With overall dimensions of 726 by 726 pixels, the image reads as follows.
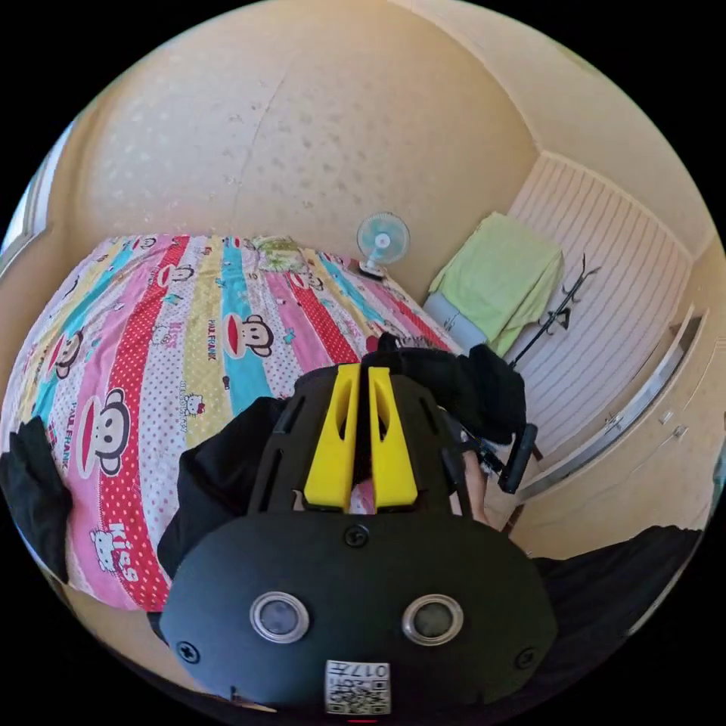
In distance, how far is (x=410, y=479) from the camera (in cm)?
6.6

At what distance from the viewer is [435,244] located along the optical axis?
1.786 metres

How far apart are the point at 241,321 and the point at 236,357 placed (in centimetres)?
17.2

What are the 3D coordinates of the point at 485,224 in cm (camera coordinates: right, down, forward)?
(120.7, -148.3, 168.1)

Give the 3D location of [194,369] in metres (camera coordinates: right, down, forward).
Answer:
(-0.428, 0.000, 0.427)

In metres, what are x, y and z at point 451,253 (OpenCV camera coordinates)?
(0.878, -1.210, 1.942)

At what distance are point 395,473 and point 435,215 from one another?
211.0cm

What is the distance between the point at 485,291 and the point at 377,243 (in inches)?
45.48

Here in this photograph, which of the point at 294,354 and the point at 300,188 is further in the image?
the point at 300,188

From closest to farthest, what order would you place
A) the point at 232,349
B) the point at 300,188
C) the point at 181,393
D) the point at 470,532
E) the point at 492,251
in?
the point at 470,532
the point at 181,393
the point at 232,349
the point at 300,188
the point at 492,251

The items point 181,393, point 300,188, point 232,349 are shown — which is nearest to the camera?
point 181,393

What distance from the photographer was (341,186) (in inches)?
43.69

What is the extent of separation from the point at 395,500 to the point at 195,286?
0.939 meters

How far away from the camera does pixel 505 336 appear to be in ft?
5.980

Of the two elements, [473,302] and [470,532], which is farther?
[473,302]

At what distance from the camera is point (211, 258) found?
787 millimetres

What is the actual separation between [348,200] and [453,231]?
44.02 inches

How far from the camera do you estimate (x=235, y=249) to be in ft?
3.088

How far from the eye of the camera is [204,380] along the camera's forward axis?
42.4 centimetres

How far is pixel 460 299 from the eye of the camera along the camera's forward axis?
6.374ft

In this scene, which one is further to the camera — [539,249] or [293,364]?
[539,249]

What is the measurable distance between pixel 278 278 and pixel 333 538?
109.5 centimetres

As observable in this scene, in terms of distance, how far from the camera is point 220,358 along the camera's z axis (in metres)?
0.490
